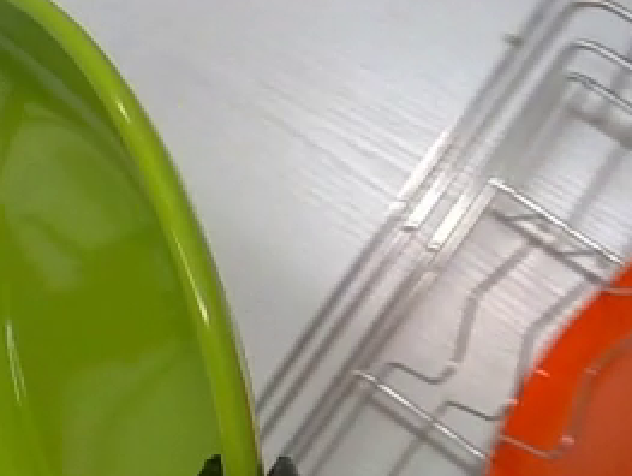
(1) Where along the depth axis is the point at (x=409, y=388), counting from the camera, in m? Round it. Number only.
Solution: 0.45
(2) Is the camera closer to the point at (x=621, y=412) than to the point at (x=282, y=284)? Return a boolean.
Solution: True
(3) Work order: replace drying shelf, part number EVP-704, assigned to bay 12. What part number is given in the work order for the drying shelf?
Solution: EVP-704
(4) Estimate the distance from the camera to the round lime green plate located at (x=18, y=335). [m] Round it. Number only.
Solution: 0.22
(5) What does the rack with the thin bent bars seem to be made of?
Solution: Metal wire
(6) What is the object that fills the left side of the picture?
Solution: A green plate or bowl
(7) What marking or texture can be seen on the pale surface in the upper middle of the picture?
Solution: It has faint, fine diagonal streaks.
